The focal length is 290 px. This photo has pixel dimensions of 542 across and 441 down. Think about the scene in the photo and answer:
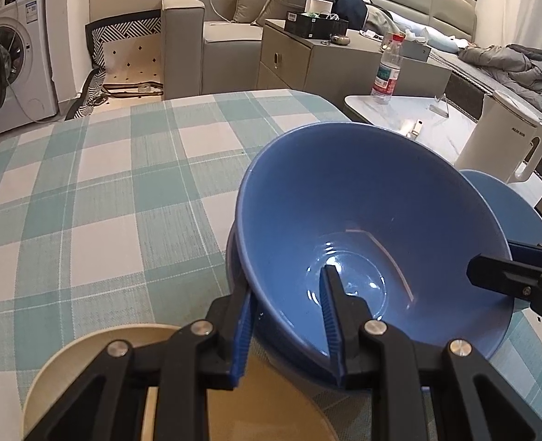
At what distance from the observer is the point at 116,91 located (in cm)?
139.9

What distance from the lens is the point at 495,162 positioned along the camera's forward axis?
0.47 metres

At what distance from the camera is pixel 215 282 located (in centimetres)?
23.6

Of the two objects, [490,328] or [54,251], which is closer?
[490,328]

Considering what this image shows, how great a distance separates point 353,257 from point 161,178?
232 mm

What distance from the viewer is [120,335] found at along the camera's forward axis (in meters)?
0.15

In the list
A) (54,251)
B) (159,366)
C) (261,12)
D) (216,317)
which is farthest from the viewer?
(261,12)

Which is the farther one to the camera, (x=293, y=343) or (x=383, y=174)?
(x=383, y=174)

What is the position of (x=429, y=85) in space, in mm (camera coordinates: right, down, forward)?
(642, -542, 922)

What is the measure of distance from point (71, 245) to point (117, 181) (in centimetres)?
10.1

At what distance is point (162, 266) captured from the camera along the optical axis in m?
0.24

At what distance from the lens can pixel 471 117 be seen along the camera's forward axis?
1.18 metres

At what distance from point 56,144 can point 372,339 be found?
47.2cm

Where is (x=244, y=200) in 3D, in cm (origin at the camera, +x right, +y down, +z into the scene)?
(-1.2, -0.9, 12.9)

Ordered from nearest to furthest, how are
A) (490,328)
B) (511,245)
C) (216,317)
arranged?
(216,317)
(490,328)
(511,245)

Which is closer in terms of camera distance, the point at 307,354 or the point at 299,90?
the point at 307,354

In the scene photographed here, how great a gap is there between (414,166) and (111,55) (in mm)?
2084

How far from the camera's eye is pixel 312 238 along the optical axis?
194mm

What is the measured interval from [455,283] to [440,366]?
0.12m

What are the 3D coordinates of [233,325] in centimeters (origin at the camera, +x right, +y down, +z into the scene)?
(-1.2, 3.3, 8.4)

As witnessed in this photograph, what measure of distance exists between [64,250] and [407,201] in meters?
0.31

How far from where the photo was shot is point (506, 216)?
24.7 centimetres

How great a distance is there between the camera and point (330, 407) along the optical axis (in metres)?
0.17
